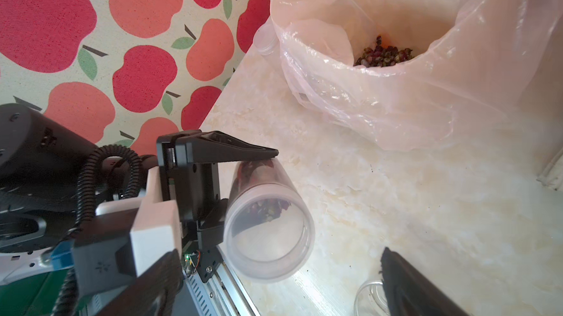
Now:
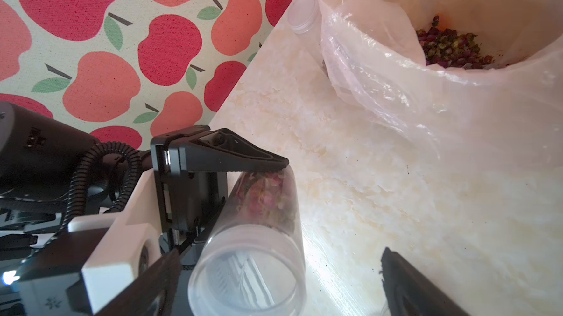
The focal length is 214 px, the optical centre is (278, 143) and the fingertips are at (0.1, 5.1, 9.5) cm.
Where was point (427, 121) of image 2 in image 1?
[365, 112]
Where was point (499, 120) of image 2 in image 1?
[411, 103]
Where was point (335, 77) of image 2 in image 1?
[293, 85]
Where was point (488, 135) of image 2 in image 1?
[407, 117]
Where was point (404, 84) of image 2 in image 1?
[343, 84]
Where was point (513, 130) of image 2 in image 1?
[422, 110]
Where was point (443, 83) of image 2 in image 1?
[367, 78]
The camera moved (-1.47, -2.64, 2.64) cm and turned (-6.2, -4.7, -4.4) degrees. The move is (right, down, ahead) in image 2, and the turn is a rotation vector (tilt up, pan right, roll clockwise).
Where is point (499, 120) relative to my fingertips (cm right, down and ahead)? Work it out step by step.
Same point in image 1: (411, 103)
Lens distortion: small
With the camera's turn undone = (411, 103) rotated by (6.2, 4.7, 4.4) degrees = (444, 87)
Parallax in x = 444 − 499 = -55 px
Pixels from centre = 444 − 278 = 166 px
Depth = (focal length × move right − pixels from centre × move ahead) / parallax = (214 × (-1.47) − 166 × 2.64) / (-55) = (-314.58 − 438.24) / (-55) = -752.82 / (-55) = 13.7 cm
Right of the camera = (x − centre x) × depth / focal length = (499 − 278) × 13.7 / 214 = 14.1 cm
Down from the camera = (y − centre y) × depth / focal length = (120 − 143) × 13.7 / 214 = -1.5 cm
From the fingertips = (right, down, depth) − fingertips = (14.1, -1.5, 13.7) − (0.1, 5.1, 9.5) = (14.0, -6.6, 4.2) cm
If I closed now, would that point be between the fingertips? no
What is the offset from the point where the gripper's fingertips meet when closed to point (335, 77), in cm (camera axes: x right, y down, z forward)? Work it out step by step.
Same point in image 1: (293, 85)
Lens distortion: small, but non-square pixels can throw off triangulation
Depth by eye ≈ 22.9 cm
Right of the camera ≈ 6.1 cm
Down from the camera ≈ -6.6 cm
From the fingertips = (right, down, depth) − fingertips = (6.1, -6.6, 22.9) − (0.1, 5.1, 9.5) = (6.0, -11.7, 13.4) cm
If I closed now, would that point be between the fingertips? no
